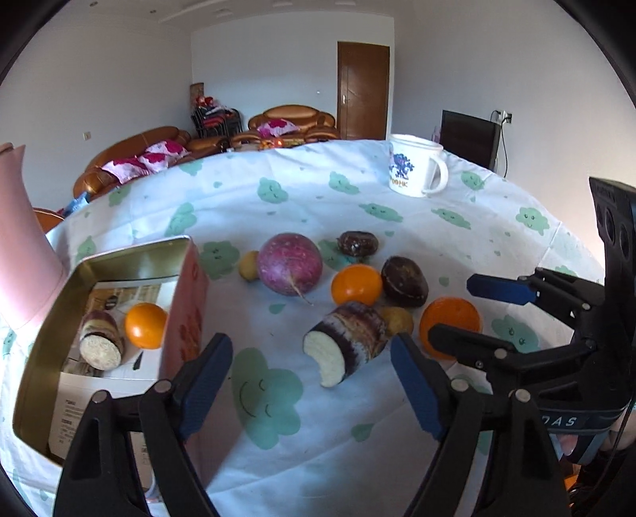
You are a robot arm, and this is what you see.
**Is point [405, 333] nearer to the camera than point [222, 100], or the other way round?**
point [405, 333]

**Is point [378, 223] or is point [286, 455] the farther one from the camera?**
point [378, 223]

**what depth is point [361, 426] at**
~11.8 cm

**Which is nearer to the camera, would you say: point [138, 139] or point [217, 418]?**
point [217, 418]

